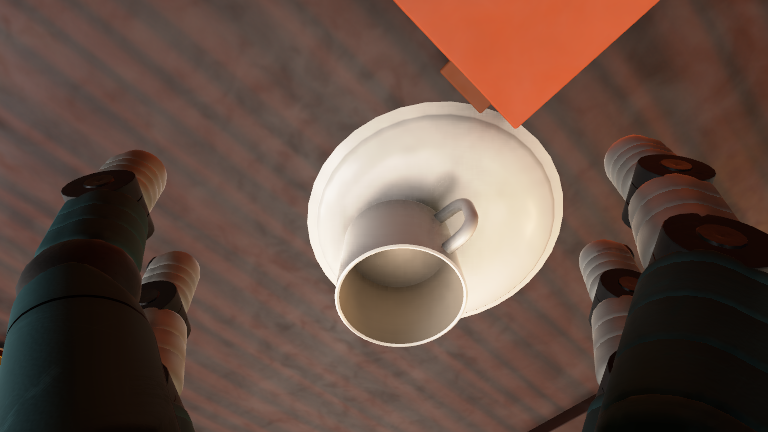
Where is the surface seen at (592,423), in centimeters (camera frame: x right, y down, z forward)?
(4.3, 4.3, 8.7)

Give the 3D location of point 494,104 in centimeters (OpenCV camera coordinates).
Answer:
(8.9, -9.0, 33.7)

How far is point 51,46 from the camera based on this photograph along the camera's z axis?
1.114 feet

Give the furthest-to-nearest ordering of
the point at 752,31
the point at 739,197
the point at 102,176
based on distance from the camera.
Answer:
1. the point at 739,197
2. the point at 752,31
3. the point at 102,176

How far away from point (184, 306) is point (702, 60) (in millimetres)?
425

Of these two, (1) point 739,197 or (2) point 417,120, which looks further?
(1) point 739,197

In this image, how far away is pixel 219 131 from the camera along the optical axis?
376mm

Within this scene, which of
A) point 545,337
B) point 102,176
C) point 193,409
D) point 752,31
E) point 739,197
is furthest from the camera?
point 193,409

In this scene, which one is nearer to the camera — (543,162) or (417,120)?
(417,120)

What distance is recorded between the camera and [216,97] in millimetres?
361

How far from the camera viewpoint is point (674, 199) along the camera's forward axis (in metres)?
0.086

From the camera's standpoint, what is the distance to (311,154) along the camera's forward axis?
1.272 ft

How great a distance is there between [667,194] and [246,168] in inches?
14.25

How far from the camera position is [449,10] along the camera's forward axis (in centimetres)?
30.3

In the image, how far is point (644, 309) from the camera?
6.2 centimetres

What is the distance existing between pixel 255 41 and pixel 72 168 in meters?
0.219

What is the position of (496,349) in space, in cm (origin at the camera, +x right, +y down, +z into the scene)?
(13.9, 16.5, 51.7)

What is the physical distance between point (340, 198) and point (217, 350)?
0.271 meters

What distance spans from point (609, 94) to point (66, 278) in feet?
1.318

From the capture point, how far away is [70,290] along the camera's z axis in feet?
0.210

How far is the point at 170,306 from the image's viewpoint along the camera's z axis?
0.120m

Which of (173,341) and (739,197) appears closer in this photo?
(173,341)

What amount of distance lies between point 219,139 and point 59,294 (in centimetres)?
34.2
